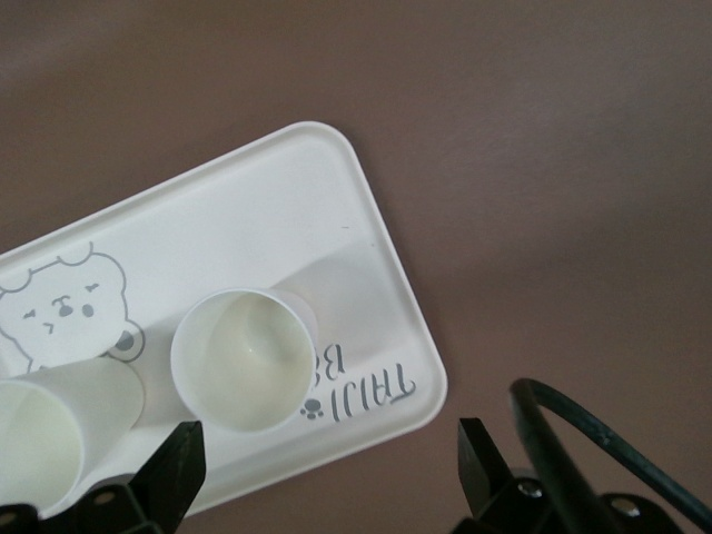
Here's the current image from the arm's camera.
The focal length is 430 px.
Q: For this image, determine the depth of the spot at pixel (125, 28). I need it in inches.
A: about 11.6 in
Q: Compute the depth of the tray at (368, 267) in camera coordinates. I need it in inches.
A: about 11.7 in
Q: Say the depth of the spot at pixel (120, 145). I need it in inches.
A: about 11.8 in
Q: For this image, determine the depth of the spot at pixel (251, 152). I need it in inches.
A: about 11.4 in
